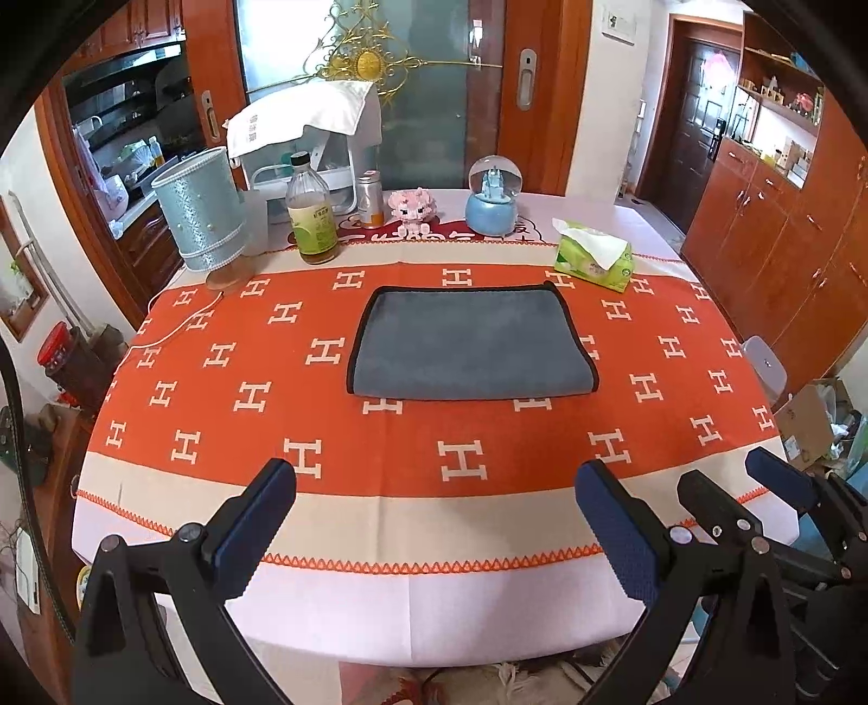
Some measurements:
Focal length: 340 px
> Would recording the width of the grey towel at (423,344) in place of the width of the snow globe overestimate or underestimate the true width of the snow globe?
overestimate
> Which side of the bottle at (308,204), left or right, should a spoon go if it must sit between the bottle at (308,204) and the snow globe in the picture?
right
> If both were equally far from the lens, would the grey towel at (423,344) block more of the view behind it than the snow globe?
yes
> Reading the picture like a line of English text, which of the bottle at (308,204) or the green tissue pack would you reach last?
the green tissue pack
